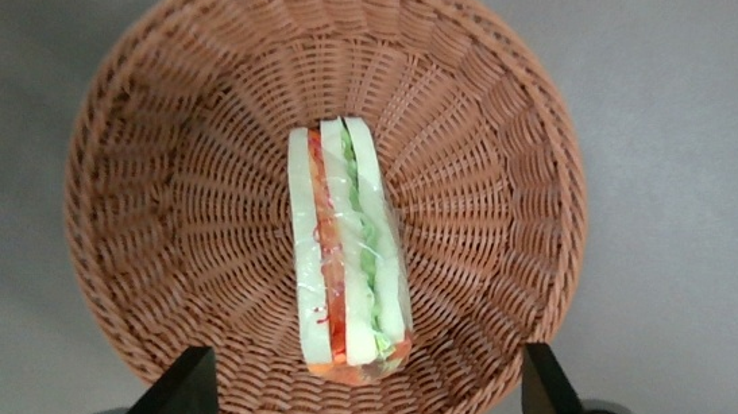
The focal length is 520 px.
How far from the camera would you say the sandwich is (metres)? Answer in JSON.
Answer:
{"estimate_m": 0.250}
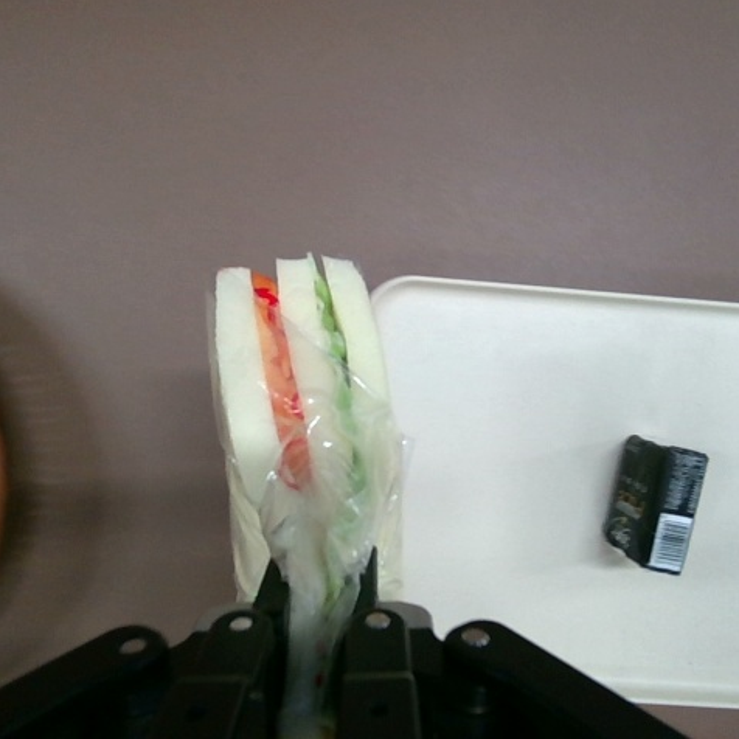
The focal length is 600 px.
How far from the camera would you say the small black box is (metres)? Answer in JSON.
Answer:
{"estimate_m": 0.347}
